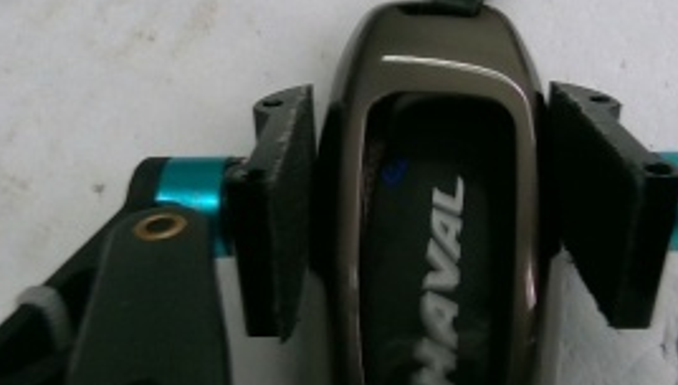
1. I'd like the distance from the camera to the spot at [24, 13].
127mm
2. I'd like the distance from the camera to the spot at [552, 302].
85mm
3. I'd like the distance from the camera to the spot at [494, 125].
86mm
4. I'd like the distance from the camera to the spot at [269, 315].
76mm
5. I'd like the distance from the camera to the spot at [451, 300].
81mm
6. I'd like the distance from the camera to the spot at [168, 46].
121mm
